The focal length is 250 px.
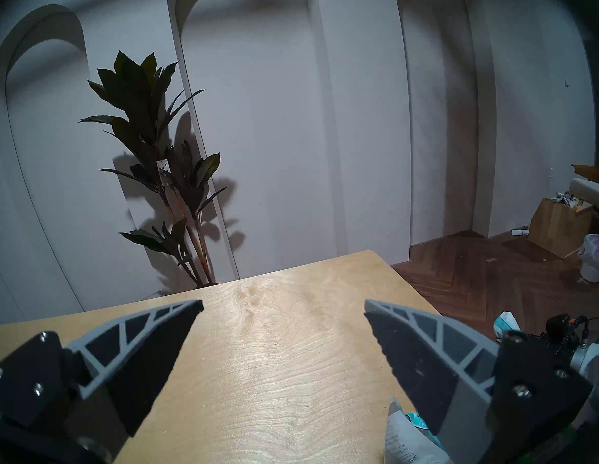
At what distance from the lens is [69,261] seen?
1.534 meters

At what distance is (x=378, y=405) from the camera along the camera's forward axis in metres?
0.294

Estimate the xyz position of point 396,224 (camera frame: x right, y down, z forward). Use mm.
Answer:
(685, -52, 1772)

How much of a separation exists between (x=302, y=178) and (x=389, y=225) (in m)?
0.691

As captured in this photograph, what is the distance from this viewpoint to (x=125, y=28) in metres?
1.014

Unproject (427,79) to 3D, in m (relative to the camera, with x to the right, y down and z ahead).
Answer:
(0.915, -1.078, 1.648)

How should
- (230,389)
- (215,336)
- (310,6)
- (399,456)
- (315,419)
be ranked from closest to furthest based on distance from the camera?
(399,456) < (315,419) < (230,389) < (215,336) < (310,6)

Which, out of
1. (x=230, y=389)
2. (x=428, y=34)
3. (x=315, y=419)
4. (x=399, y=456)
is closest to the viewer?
(x=399, y=456)

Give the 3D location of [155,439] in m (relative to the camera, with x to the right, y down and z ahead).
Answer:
(-0.188, 0.275, 0.269)

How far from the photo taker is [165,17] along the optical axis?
104.4 cm

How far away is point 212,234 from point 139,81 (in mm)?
897

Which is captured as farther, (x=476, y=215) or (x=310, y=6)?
(x=476, y=215)

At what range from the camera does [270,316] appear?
473mm

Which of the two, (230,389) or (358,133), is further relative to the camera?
(358,133)

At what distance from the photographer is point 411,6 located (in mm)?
1441

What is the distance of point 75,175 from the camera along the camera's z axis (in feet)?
4.452

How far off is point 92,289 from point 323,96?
212.9 centimetres

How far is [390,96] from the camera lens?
4.770ft

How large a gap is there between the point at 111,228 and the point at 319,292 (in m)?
1.648

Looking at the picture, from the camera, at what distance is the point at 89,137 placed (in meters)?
1.303

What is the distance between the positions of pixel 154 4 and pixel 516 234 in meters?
3.029

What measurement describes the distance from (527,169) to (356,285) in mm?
2365
